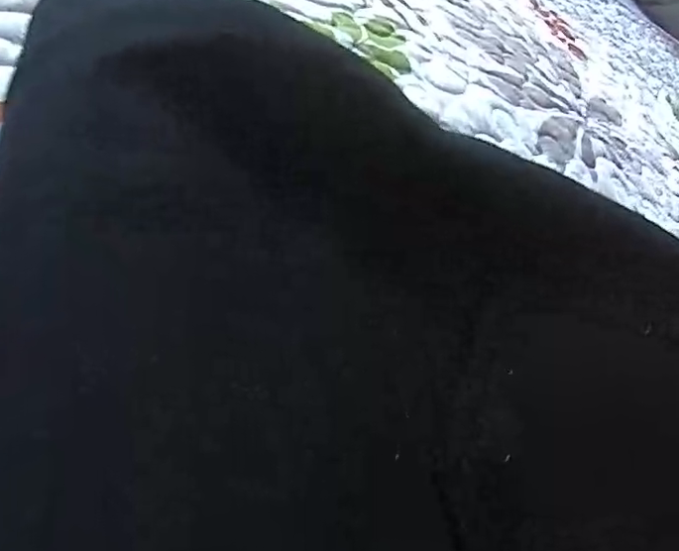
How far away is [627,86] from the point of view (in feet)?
1.603

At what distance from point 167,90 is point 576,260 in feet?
0.381

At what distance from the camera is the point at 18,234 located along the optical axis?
0.102 metres

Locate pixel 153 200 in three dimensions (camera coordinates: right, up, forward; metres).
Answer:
(-0.036, 0.016, 0.116)

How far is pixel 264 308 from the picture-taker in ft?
0.404

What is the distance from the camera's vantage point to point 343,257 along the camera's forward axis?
0.466 ft

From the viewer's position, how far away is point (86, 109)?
117 millimetres

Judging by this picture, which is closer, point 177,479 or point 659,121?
point 177,479

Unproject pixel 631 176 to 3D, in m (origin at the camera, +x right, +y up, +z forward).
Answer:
(0.185, 0.073, 0.355)

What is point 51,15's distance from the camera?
13.4 centimetres

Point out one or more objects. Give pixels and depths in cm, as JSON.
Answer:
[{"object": "black pants", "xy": [285, 386], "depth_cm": 12.0}]

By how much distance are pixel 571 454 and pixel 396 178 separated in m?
0.086

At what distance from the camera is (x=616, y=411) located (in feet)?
0.530

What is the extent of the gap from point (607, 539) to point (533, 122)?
0.706ft

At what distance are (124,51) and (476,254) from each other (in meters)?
0.100

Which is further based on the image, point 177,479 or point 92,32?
point 92,32

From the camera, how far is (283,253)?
0.432 feet

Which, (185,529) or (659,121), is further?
(659,121)
